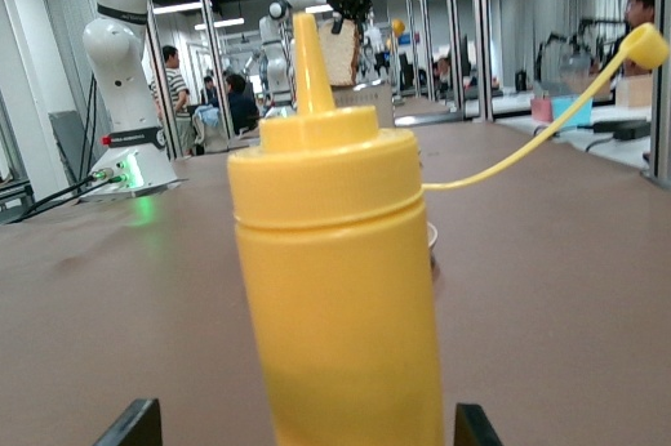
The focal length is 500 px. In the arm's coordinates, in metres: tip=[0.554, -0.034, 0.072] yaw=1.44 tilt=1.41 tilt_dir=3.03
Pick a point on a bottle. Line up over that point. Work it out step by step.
Bottle: at (336, 308)
Spot straight below the gripper: (312, 413)
Error right in the image ≈ 0.014 m
Error up in the image ≈ -0.012 m, ignoring height (the point only appears above the landing spot because of the viewpoint)
Image right, in the arm's axes = (cos(yaw), sin(yaw)) = (cos(1.44), sin(1.44)) = (0.130, 0.991)
Image up, in the arm's axes = (-sin(yaw), cos(yaw)) = (-0.991, 0.130)
Move = error right × image right + error up × image up = 0.014 × (0.130, 0.991) + (-0.012) × (-0.991, 0.130) = (0.014, 0.012) m
New position = tip + move = (0.554, -0.034) + (0.014, 0.012) = (0.568, -0.022) m
Distance to move = √(0.014² + 0.012²) = 0.018 m
Lined up already (within 0.02 m)? 0.018 < 0.02, so yes
